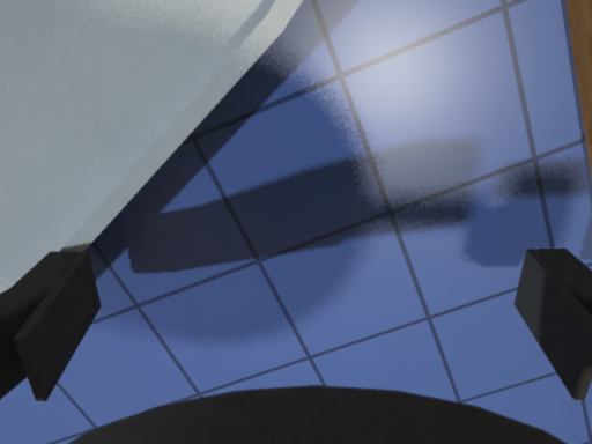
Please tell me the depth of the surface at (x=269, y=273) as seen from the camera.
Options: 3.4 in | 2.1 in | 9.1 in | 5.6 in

5.6 in

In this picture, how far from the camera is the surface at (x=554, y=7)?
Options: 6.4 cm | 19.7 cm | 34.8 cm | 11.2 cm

11.2 cm

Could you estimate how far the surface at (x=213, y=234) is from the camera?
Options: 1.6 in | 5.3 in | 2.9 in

5.3 in

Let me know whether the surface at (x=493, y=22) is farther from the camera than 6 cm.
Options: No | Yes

Yes

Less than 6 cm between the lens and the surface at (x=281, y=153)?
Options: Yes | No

No

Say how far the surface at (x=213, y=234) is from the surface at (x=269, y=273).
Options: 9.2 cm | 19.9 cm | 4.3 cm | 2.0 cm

2.0 cm

